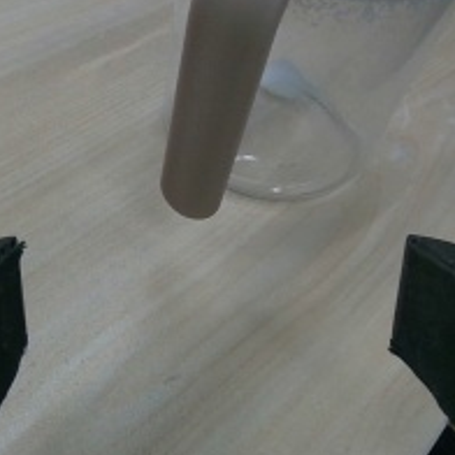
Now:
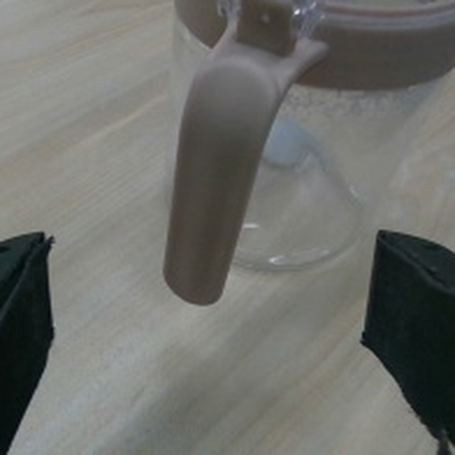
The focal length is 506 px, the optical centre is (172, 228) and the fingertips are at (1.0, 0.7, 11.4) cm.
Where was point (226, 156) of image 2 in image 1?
[235, 45]
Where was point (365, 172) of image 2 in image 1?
[368, 104]
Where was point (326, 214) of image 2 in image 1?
[324, 148]
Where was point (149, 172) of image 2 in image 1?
[149, 100]
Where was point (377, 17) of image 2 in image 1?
out of view
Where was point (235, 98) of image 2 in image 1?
out of view
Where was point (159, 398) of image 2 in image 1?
[149, 313]
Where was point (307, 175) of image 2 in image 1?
[307, 109]
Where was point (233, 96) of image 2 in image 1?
out of view
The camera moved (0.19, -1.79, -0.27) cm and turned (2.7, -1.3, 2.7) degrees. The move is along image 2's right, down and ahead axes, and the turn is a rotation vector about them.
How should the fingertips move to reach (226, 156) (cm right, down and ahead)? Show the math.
Match in image 1: (235, 45)
Lens distortion: small
Without the rotation = (235, 45) rotated by (-2.7, 1.3, -2.7) degrees = (238, 68)
Parallax in y = 68 - 156 = -88 px
Pixels from centre = 68 - 228 = -160 px
Depth = (focal length * move down - pixels from centre * move ahead) / parallax = (506 * (-1.79) - (-160) * (-0.27)) / (-88) = (-905.74 - 43.2) / (-88) = -948.94 / (-88) = 10.8 cm
Right of the camera = (x - centre x) * depth / focal length = (226 - 172) * 10.8 / 506 = 1.2 cm
Down from the camera = (y - centre y) * depth / focal length = (156 - 228) * 10.8 / 506 = -1.5 cm
From the fingertips = (right, down, depth) - fingertips = (1.2, -1.5, 10.8) - (1.0, 0.7, 11.4) = (0.2, -2.2, -0.6) cm
Between the fingers? no
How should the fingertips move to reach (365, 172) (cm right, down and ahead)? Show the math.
Match in image 1: (368, 104)
Lens distortion: small
Without the rotation = (368, 104) rotated by (-2.7, 1.3, -2.7) degrees = (374, 119)
Parallax in y = 119 - 172 = -53 px
Pixels from centre = 119 - 228 = -109 px
Depth = (focal length * move down - pixels from centre * move ahead) / parallax = (506 * (-1.79) - (-109) * (-0.27)) / (-53) = (-905.74 - 29.43) / (-53) = -935.17 / (-53) = 17.6 cm
Right of the camera = (x - centre x) * depth / focal length = (365 - 172) * 17.6 / 506 = 6.7 cm
Down from the camera = (y - centre y) * depth / focal length = (172 - 228) * 17.6 / 506 = -1.9 cm
From the fingertips = (right, down, depth) - fingertips = (6.7, -1.9, 17.6) - (1.0, 0.7, 11.4) = (5.7, -2.6, 6.2) cm
Between the fingers? no
